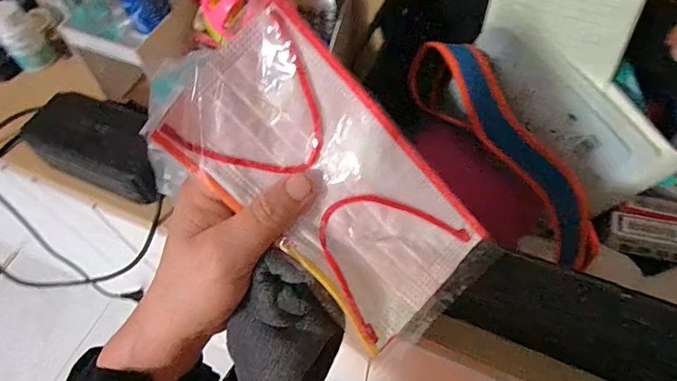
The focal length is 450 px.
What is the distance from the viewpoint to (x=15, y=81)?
0.63 m

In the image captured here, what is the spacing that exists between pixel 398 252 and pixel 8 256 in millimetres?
551

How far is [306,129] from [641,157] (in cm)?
31.2

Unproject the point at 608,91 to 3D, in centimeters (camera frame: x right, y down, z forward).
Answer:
(23.3, -8.5, 38.9)

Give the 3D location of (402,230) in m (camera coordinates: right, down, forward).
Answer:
(0.036, 0.022, 0.251)

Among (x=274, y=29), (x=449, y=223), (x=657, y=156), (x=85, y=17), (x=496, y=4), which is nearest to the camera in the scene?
(x=274, y=29)

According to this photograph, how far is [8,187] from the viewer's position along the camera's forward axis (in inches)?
23.84

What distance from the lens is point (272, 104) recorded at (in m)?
0.23

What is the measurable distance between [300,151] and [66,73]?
60.1 cm

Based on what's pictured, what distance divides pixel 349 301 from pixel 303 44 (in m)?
0.13

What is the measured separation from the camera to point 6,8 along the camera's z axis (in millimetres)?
580

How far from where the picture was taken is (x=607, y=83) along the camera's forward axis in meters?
0.39

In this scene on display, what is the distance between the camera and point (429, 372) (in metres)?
1.23

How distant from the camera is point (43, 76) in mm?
644

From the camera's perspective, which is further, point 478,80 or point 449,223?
point 478,80

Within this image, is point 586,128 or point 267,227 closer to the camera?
point 267,227

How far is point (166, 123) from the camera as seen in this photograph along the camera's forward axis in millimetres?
213

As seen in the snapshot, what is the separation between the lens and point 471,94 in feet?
1.41

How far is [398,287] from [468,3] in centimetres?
34.9

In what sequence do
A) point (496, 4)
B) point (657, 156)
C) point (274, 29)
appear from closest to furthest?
point (274, 29)
point (657, 156)
point (496, 4)

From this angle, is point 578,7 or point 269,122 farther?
point 578,7

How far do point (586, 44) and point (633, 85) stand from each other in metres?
0.06

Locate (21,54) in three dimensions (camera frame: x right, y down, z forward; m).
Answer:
(-0.440, -0.189, 0.607)
